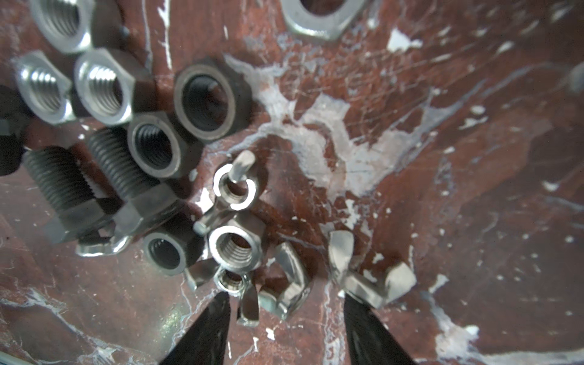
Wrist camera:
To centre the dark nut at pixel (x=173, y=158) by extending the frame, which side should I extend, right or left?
left
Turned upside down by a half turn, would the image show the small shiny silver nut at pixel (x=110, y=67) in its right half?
yes
